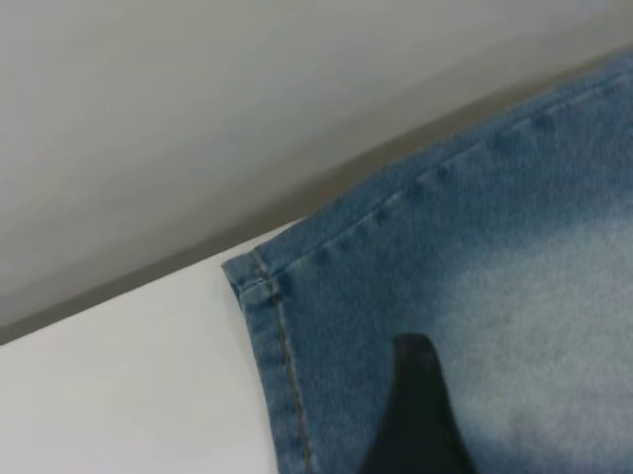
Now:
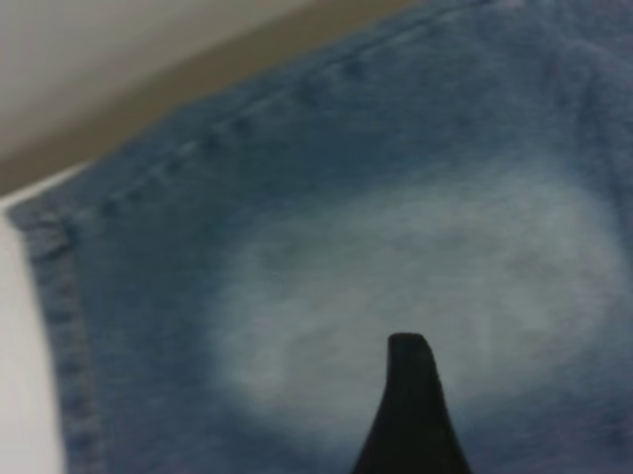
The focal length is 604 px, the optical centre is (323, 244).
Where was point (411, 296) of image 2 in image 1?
[606, 341]
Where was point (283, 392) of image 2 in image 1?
[483, 434]
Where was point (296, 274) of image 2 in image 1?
[485, 319]
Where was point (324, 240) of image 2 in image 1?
[510, 289]
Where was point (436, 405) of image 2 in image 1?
on the gripper
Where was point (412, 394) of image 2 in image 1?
on the gripper
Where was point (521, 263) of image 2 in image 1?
out of view
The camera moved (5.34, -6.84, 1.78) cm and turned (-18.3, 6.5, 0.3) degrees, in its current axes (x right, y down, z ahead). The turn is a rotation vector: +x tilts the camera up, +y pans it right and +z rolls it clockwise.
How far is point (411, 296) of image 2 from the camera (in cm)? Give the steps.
Match in image 1: (606, 341)
Lens distortion: small
Without the rotation = (606, 341) rotated by (18.3, -6.5, -0.3) degrees = (526, 145)
Shift in y = 145 − 296 = -151 px
Pixels from centre = 145 − 244 = -99 px
Depth = (focal length × move down − pixels from centre × move ahead) / shift = (604 × (-6.84) − (-99) × 1.78) / (-151) = (-4131.36 − (-176.22)) / (-151) = -3955.14 / (-151) = 26.2 cm
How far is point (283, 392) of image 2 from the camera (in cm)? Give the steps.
Match in image 1: (483, 434)
Lens distortion: small
Without the rotation = (483, 434) rotated by (18.3, -6.5, -0.3) degrees = (406, 232)
Shift in y = 232 − 392 = -160 px
Pixels from centre = 232 − 244 = -12 px
Depth = (focal length × move down − pixels from centre × move ahead) / shift = (604 × (-6.84) − (-12) × 1.78) / (-160) = (-4131.36 − (-21.36)) / (-160) = -4110 / (-160) = 25.7 cm
